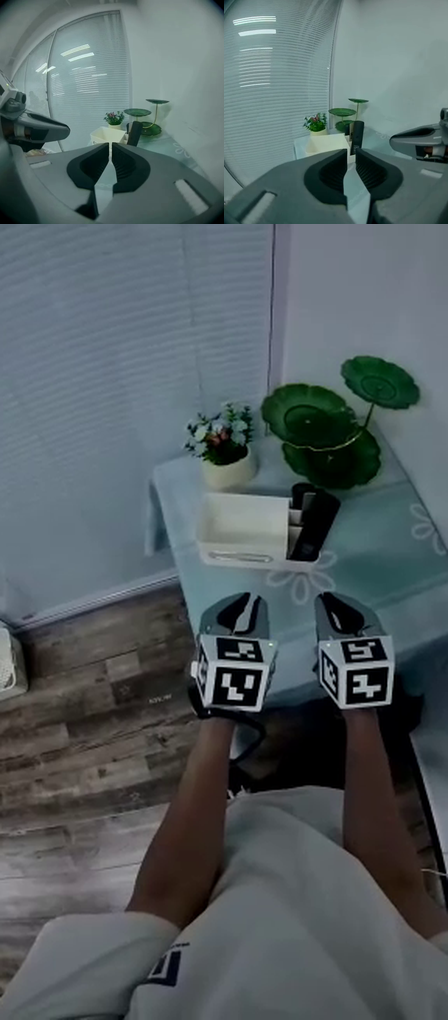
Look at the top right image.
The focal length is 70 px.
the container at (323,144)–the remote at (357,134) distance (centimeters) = 19.2
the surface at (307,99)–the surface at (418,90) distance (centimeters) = 76.3
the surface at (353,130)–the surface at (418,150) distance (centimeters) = 28.7
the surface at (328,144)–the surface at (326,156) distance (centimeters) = 33.5
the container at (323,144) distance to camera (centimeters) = 38.9
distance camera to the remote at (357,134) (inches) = 12.8
